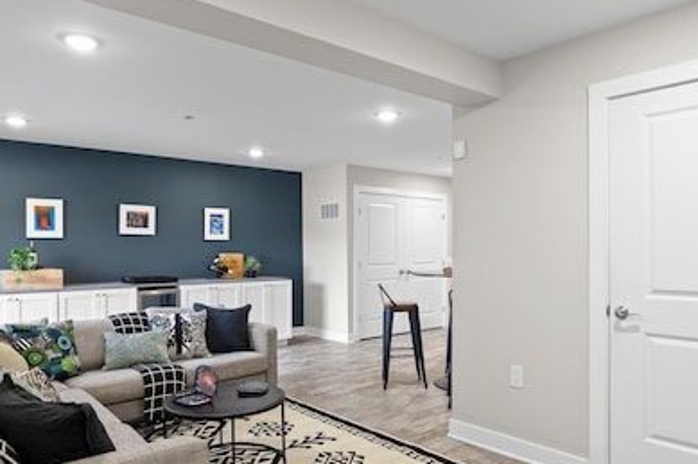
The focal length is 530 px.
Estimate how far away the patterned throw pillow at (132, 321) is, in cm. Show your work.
Opposite edges: (111, 324), (149, 320)
Real size ≈ 29.3 cm
Size in pixels = √((149 − 111)² + (324 − 320)²) = 38 px
Depth = focal length × real size ÷ size in pixels = 530 × 29.3 ÷ 38 = 408.7 cm
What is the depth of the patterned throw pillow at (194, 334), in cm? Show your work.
Opposite edges: (191, 309), (195, 358)
Real size ≈ 39.6 cm
Size in pixels = √((195 − 191)² + (358 − 309)²) = 49 px
Depth = focal length × real size ÷ size in pixels = 530 × 39.6 ÷ 49 = 428.3 cm
